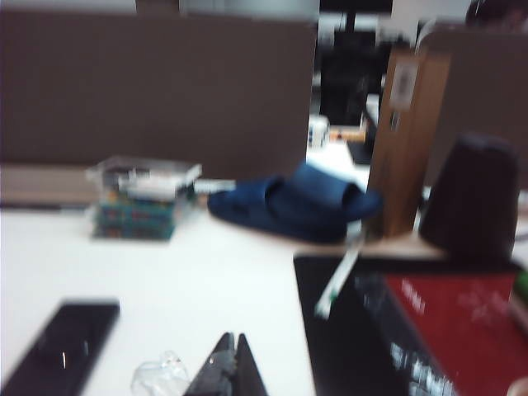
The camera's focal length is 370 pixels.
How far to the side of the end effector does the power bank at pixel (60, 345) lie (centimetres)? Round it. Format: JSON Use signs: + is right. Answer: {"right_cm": -20}
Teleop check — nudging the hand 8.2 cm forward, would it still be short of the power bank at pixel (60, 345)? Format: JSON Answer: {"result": true}
